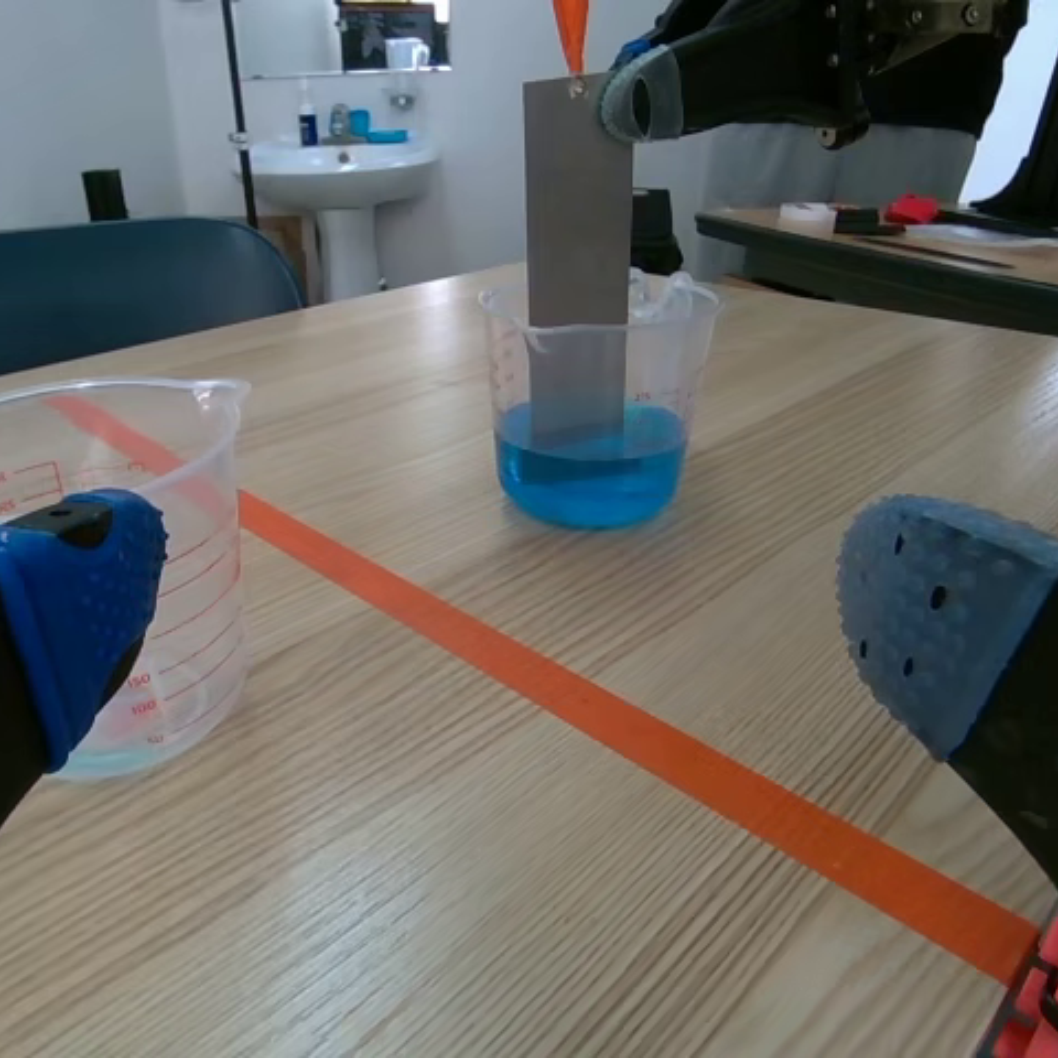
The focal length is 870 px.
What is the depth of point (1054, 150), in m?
0.88
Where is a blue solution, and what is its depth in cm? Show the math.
Position in the image: (616, 479)
Opposite edges: (498, 465), (679, 468)
Apparent size = √((679 − 498)² + (468 − 465)²) = 181 px
Real size ≈ 7.2 cm
Distance from the camera = focal length × real size / apparent size = 870 × 7.2 / 181 = 34.6 cm
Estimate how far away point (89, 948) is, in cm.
18.6
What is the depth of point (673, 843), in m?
0.21
